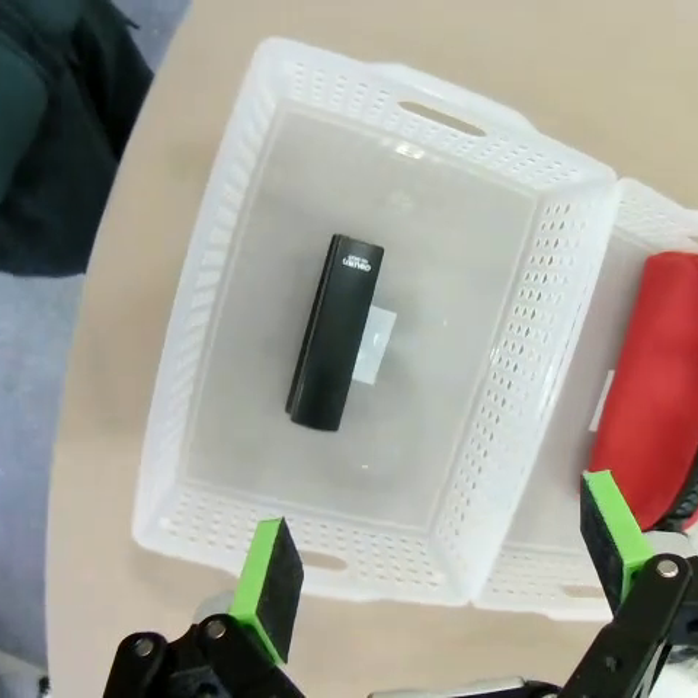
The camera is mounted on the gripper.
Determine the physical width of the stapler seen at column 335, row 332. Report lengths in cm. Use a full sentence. The physical width of the stapler seen at column 335, row 332 comes out to 3.0 cm.
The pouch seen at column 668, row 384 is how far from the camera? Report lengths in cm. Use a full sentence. Seen from the camera, the pouch seen at column 668, row 384 lies at a depth of 33.4 cm.
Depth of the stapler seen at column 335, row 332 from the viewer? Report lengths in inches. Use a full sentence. The distance from the camera to the stapler seen at column 335, row 332 is 11.5 in.
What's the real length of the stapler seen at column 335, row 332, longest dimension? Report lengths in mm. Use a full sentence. Based on the photo, the length of the stapler seen at column 335, row 332 is estimated at 108 mm.
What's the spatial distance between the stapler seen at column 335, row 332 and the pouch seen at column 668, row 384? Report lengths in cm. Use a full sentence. The distance from the stapler seen at column 335, row 332 to the pouch seen at column 668, row 384 is 22.3 cm.
